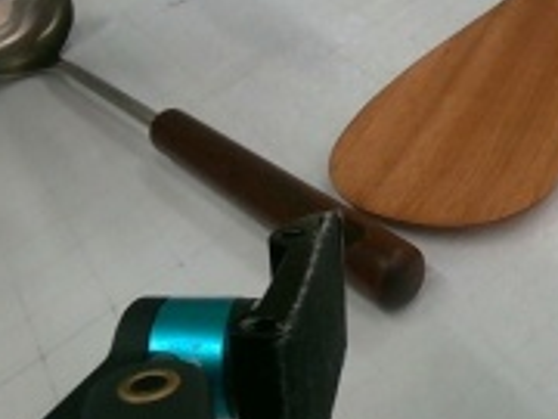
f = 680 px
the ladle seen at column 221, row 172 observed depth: 224 millimetres
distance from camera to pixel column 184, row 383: 71 millimetres
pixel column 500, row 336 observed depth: 156 millimetres
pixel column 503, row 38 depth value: 229 millimetres
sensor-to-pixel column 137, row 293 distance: 218 millimetres
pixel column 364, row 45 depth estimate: 273 millimetres
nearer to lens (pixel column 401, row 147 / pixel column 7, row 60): pixel column 401, row 147
